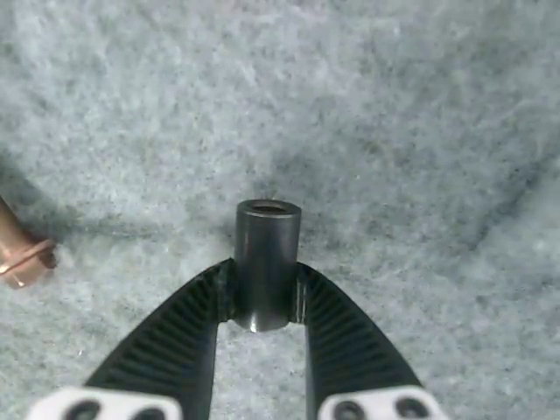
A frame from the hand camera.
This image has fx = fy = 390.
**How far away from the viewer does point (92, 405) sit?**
Depth: 73 millimetres.

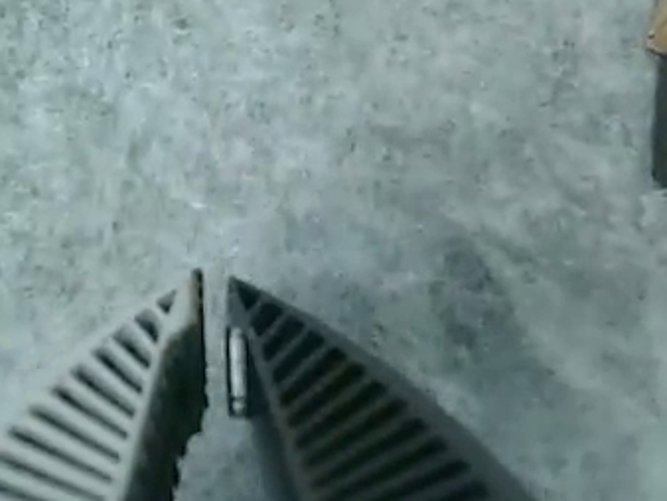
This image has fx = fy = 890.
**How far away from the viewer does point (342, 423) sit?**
Depth: 101 millimetres.

